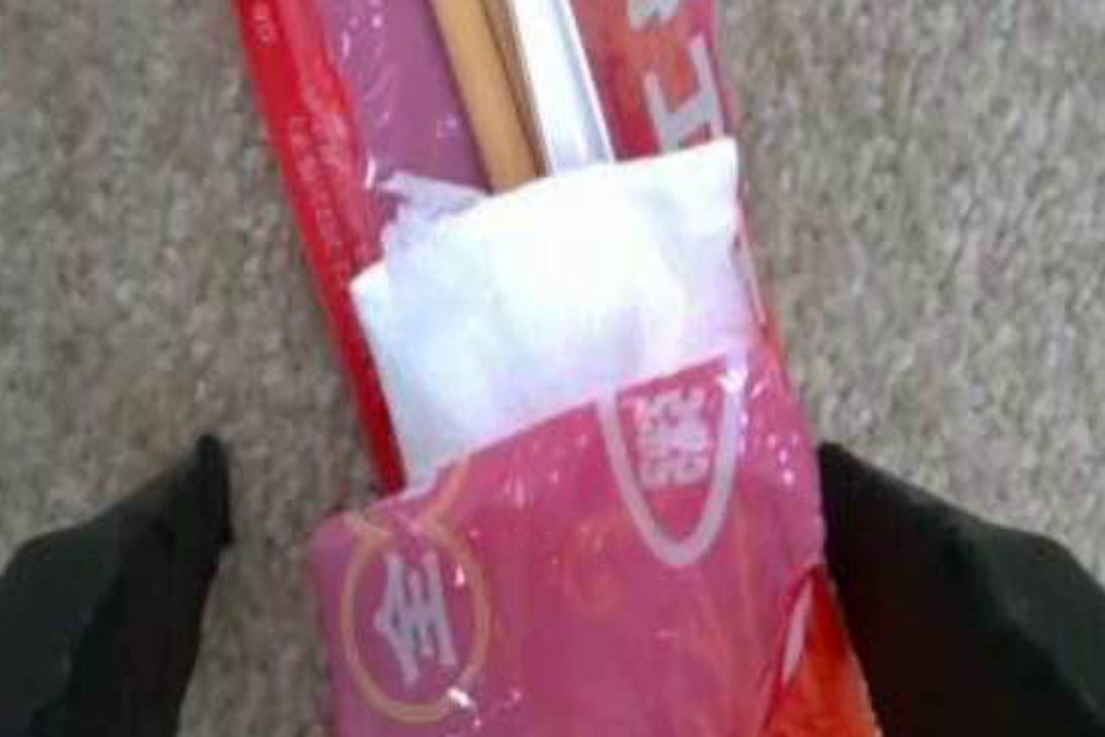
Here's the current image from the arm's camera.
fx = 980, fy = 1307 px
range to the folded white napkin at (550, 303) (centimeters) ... 11.5
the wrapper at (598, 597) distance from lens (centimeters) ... 10.7
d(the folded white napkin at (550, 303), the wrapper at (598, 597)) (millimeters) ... 27
